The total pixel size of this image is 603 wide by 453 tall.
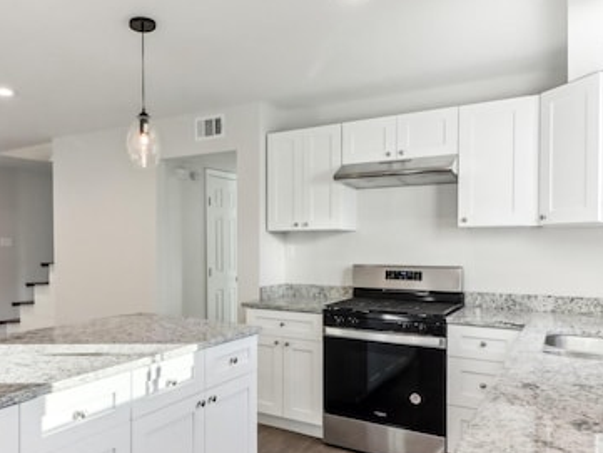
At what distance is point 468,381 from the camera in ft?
10.0

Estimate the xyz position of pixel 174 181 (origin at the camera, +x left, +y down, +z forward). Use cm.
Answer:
(120, -42, 465)

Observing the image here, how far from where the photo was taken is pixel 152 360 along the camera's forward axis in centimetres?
190

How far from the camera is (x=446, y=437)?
10.1 feet

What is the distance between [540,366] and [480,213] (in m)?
1.62

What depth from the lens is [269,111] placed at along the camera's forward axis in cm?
406

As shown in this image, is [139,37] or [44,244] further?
[44,244]

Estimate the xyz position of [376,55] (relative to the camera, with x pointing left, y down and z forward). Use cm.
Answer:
(-42, -99, 309)

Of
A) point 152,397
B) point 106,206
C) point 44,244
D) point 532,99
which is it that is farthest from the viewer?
point 44,244

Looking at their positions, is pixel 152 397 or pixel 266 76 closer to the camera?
pixel 152 397

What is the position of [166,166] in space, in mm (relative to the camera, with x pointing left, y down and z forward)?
(1238, -545, 4493)

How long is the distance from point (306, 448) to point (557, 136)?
95.4 inches

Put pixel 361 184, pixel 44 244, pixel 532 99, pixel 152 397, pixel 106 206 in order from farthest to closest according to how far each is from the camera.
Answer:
pixel 44 244
pixel 106 206
pixel 361 184
pixel 532 99
pixel 152 397

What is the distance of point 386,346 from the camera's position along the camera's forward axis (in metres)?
3.18

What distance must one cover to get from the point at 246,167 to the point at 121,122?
135 cm

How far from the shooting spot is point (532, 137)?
3.18 metres

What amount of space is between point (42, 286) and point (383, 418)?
4.82 meters

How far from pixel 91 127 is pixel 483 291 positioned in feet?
11.8

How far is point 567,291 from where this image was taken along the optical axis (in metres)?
3.40

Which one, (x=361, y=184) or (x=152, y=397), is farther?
(x=361, y=184)

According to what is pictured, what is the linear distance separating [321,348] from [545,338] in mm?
1407

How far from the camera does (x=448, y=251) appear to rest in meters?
3.71

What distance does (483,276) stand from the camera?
3.62m
